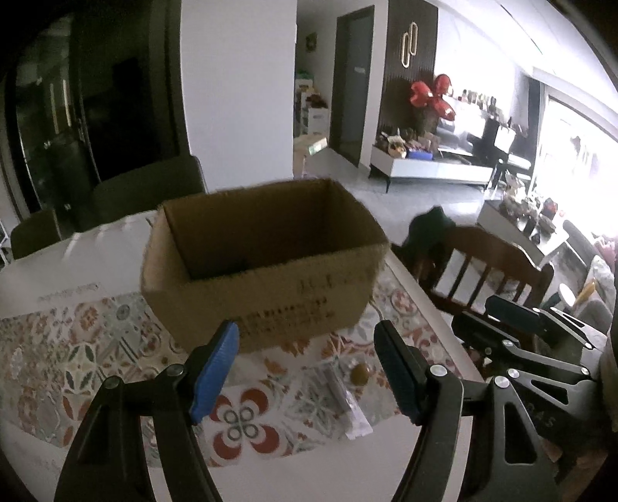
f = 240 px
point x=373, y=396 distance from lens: 245 millimetres
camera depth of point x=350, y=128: 2727 millimetres
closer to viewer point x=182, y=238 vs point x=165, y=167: point x=182, y=238
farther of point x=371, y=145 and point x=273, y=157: point x=371, y=145
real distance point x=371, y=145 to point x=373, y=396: 2541 millimetres
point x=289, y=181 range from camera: 294 millimetres
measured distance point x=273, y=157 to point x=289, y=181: 1144 millimetres
